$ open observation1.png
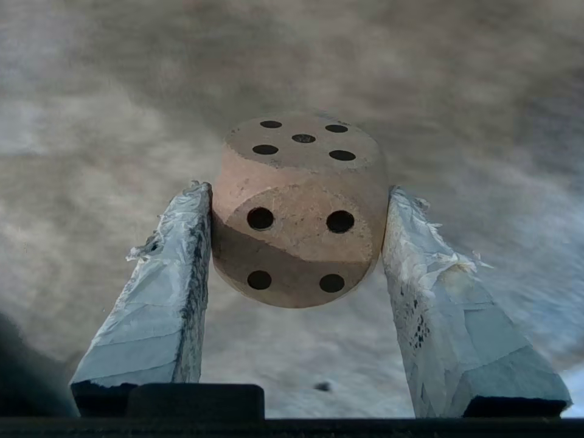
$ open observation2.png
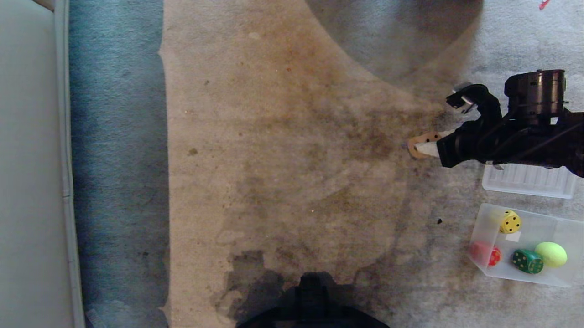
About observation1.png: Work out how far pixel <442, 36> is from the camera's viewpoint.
Around 18.6 cm.
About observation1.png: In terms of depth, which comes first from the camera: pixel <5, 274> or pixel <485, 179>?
Pixel <485, 179>.
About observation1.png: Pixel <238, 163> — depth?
Around 12.6 cm.
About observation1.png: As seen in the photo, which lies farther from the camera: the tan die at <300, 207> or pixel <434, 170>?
Pixel <434, 170>.
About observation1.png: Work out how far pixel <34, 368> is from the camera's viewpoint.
Around 43.8 cm.
